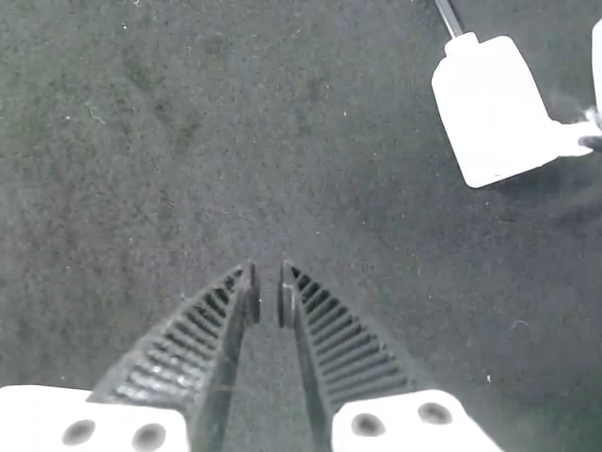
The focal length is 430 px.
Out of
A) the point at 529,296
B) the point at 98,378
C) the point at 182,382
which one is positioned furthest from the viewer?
the point at 98,378

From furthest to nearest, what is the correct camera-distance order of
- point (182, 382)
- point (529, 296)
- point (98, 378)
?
point (98, 378) → point (529, 296) → point (182, 382)

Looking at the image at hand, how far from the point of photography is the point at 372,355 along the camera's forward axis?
9.1cm

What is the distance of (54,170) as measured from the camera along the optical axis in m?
0.192

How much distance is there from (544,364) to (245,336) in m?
0.112

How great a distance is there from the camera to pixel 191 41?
185 mm

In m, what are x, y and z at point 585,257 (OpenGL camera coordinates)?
(0.106, -0.014, -0.157)

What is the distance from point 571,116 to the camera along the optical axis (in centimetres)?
16.3

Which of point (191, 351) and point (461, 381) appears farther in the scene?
point (461, 381)

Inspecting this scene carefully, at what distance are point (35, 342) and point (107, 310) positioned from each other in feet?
0.123

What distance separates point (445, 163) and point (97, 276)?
15.3 cm

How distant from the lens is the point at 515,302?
0.524ft

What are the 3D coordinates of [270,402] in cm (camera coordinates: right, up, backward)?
(-1.0, -7.3, -17.0)

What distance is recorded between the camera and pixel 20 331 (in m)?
0.190

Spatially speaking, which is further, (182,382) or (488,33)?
(488,33)

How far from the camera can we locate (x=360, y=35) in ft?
0.573

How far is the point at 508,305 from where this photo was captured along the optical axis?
0.160 m

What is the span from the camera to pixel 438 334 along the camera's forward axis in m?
0.162

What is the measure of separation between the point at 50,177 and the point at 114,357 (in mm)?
85

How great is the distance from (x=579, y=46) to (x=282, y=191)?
127mm

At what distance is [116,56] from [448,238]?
16.2 cm

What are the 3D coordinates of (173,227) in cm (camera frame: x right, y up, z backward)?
(-5.2, -0.3, -18.1)

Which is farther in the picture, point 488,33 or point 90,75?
point 90,75
